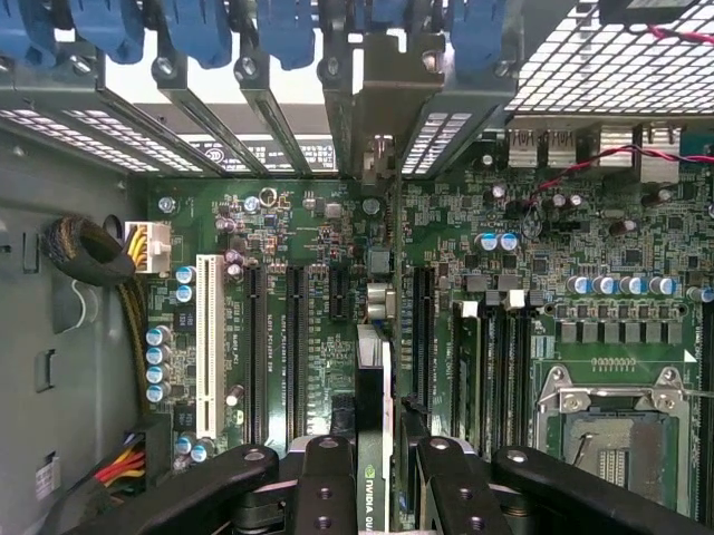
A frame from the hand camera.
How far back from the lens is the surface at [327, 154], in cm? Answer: About 17.5cm
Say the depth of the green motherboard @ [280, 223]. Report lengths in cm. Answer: About 21.5cm
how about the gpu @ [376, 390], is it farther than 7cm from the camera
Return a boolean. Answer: True
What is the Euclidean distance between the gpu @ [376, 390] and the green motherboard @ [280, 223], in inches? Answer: About 4.5in
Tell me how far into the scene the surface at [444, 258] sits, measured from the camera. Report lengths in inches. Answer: About 8.5in
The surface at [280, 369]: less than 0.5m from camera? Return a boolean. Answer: True
